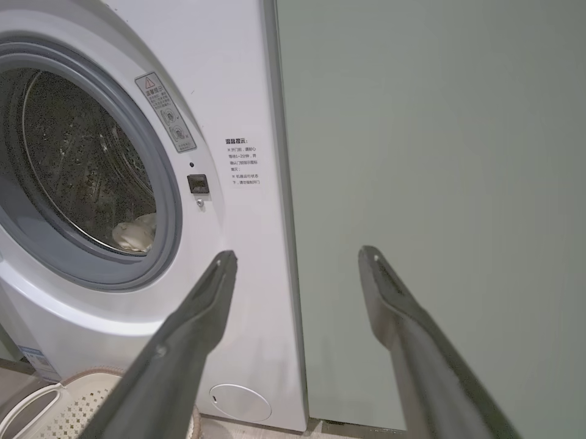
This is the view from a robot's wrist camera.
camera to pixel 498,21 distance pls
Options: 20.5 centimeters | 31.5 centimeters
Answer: 20.5 centimeters
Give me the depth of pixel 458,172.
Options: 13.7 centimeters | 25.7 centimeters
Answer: 25.7 centimeters
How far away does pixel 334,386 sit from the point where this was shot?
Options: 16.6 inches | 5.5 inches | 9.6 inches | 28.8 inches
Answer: 16.6 inches
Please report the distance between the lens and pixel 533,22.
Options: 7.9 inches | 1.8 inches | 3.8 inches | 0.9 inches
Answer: 7.9 inches
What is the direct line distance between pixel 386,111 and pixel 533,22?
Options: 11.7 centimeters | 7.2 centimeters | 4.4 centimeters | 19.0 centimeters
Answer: 11.7 centimeters
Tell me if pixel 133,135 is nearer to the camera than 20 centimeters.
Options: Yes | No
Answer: No
